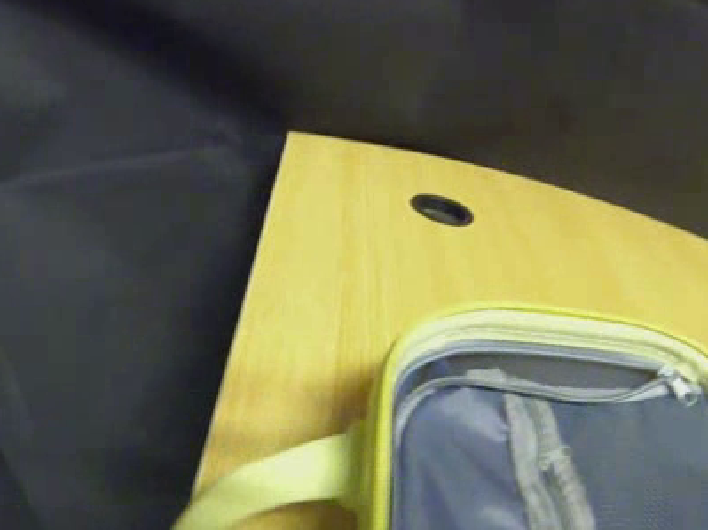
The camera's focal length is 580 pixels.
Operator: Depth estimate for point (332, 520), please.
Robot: 205 mm.
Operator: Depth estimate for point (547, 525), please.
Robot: 204 mm.
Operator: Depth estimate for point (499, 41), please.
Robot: 536 mm.
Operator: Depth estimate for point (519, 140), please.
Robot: 612 mm.
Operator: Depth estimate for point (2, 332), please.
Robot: 514 mm.
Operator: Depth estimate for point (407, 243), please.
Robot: 455 mm.
